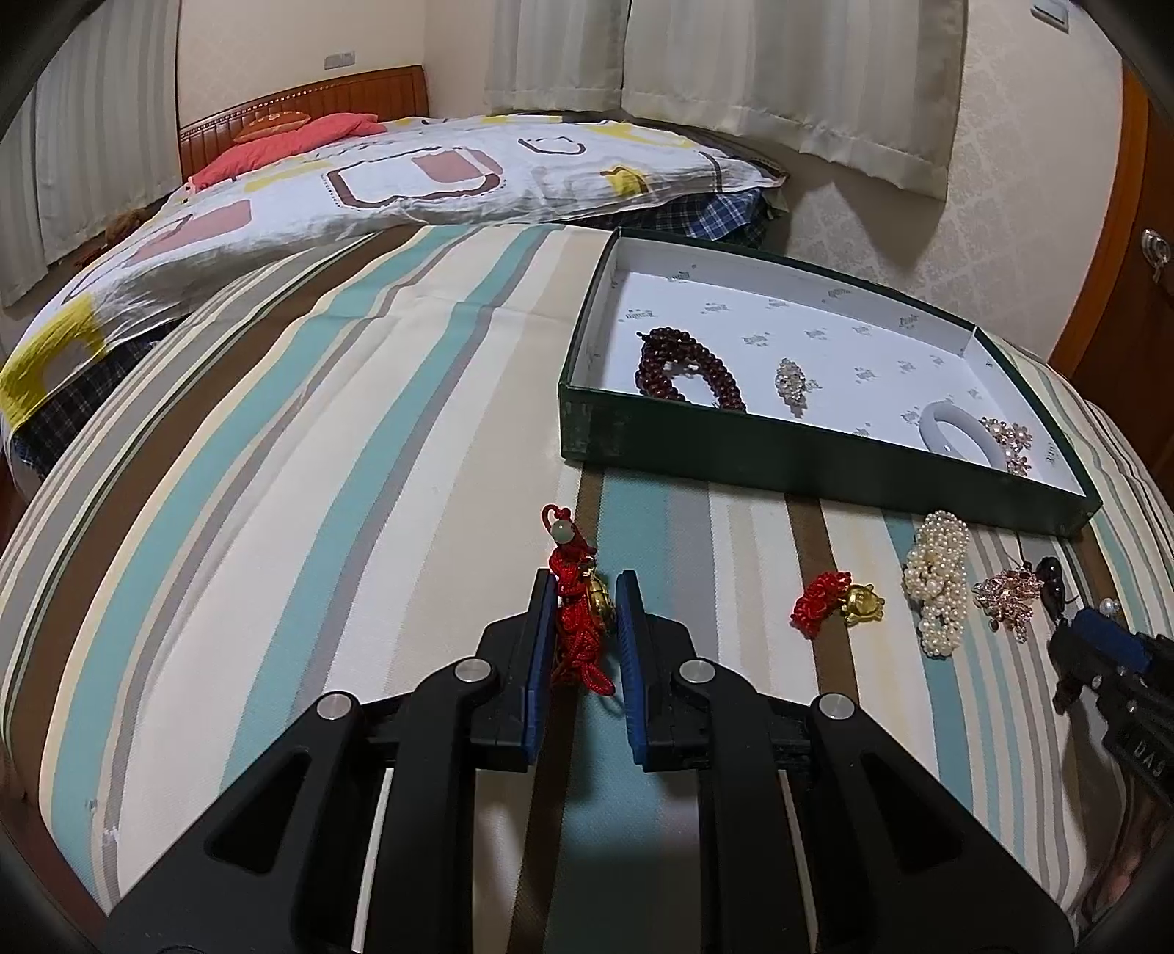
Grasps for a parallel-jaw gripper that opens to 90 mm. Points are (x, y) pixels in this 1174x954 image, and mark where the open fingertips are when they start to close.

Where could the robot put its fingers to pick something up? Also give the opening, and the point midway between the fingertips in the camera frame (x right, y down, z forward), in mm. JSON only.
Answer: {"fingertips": [[810, 555], [839, 652]], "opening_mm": 38, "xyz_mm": [80, 43, 133]}

